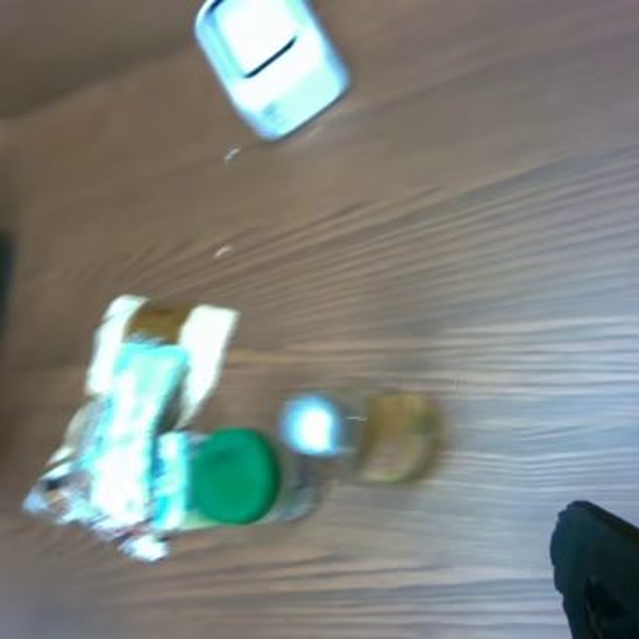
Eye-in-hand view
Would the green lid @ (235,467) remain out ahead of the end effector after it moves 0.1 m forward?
Yes.
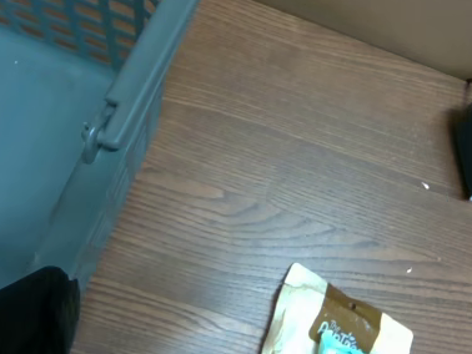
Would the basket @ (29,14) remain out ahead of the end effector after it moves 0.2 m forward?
Yes.
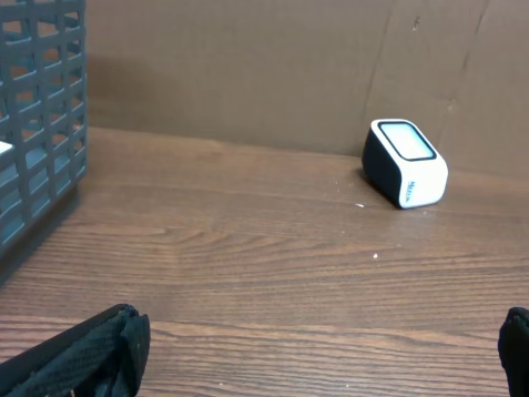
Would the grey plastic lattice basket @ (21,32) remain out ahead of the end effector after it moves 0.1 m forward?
Yes.
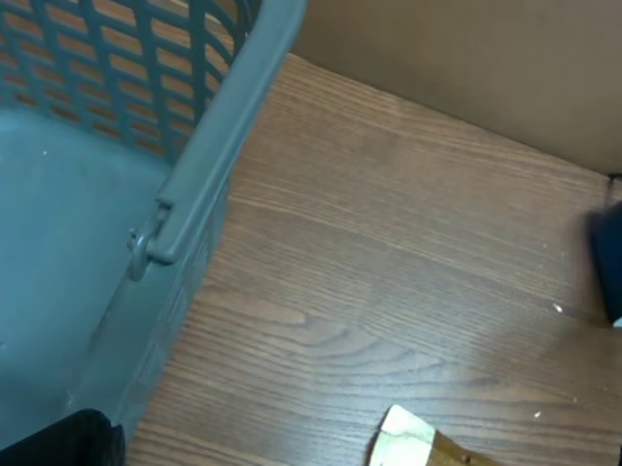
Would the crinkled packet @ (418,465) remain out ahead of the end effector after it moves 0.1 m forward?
Yes.
